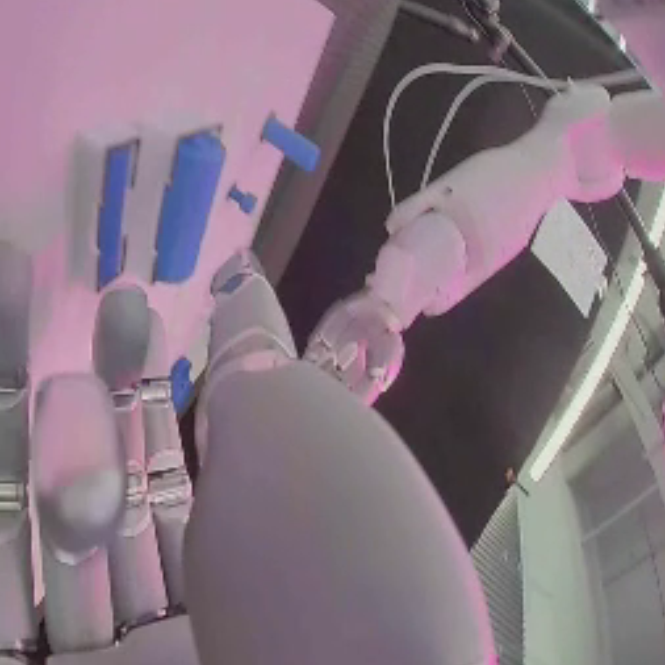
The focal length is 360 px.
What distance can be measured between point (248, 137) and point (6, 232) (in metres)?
0.19

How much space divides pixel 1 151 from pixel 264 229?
1.322 ft

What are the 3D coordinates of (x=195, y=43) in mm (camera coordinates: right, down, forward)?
(-52, -104, 132)

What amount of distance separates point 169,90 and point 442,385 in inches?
45.22

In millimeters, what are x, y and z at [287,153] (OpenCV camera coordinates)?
(-28, -103, 247)

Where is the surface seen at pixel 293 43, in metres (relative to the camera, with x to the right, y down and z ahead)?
(-0.018, -0.169, 0.234)

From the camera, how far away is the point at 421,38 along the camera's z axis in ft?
2.18

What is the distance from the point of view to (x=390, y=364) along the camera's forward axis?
0.35 meters

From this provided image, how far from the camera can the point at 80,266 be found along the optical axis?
11.9cm

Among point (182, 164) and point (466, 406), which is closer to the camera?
point (182, 164)

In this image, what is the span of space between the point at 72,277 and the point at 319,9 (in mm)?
251

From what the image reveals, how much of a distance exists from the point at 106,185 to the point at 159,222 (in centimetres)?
4.3

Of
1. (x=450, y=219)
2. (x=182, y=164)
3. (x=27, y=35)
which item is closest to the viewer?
(x=27, y=35)

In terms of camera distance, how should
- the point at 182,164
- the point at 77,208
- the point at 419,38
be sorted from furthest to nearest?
the point at 419,38, the point at 182,164, the point at 77,208

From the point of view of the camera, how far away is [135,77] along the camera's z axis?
0.11 metres

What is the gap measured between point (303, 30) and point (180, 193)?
0.581 ft

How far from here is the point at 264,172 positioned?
313mm

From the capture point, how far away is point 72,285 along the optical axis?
0.12 metres

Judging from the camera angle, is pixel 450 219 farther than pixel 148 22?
Yes

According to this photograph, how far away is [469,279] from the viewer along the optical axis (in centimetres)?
42.4

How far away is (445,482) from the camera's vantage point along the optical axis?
3.945 feet

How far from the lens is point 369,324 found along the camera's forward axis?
0.37m
